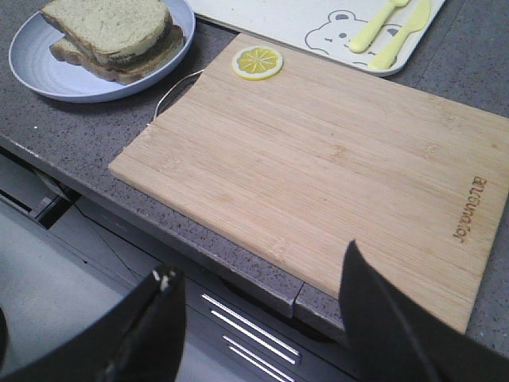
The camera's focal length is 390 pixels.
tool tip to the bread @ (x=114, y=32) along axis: 14.4 inches.
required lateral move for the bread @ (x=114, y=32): Left.
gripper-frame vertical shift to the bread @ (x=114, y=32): 2.9 inches up.
